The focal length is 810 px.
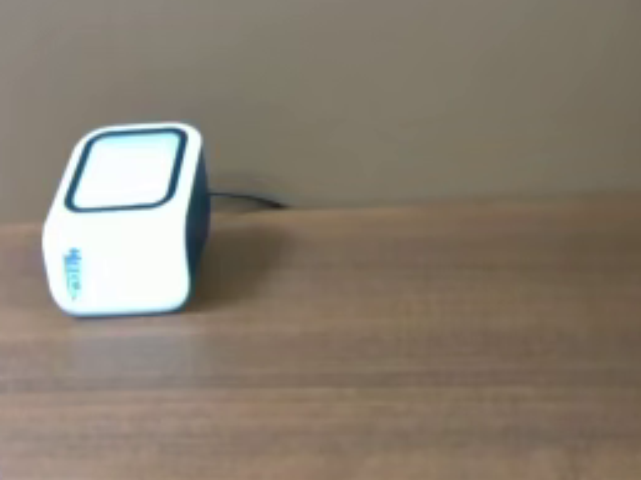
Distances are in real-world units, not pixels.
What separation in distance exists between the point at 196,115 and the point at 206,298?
0.541 ft

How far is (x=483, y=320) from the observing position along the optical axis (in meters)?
0.475

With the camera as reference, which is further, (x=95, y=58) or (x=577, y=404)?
(x=95, y=58)

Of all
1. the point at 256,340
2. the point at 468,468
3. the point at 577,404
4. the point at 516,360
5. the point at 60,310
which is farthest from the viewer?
the point at 60,310

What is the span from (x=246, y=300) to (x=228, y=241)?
9.4 cm

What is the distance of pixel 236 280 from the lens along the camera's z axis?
1.814 feet

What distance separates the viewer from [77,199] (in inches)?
20.72

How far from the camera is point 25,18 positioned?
608 mm

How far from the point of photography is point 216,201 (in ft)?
2.165

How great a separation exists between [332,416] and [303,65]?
0.960 feet

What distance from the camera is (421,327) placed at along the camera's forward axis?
477 millimetres

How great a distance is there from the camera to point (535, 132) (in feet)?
1.994

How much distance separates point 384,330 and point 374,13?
9.47 inches

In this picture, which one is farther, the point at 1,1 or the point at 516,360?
the point at 1,1

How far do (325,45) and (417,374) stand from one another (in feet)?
0.899

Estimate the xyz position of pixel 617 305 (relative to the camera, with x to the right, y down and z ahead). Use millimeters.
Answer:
(180, 40, 473)

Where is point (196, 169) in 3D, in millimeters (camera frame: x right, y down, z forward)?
(-81, -47, 542)

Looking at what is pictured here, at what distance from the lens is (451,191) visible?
2.091 ft

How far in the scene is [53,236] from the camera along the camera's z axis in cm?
50.9

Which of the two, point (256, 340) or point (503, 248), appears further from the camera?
point (503, 248)

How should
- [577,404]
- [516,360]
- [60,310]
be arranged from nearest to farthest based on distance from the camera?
[577,404], [516,360], [60,310]

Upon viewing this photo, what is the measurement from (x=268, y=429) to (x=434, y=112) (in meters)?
0.301

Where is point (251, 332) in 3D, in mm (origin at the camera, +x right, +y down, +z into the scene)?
(-40, 56, 492)
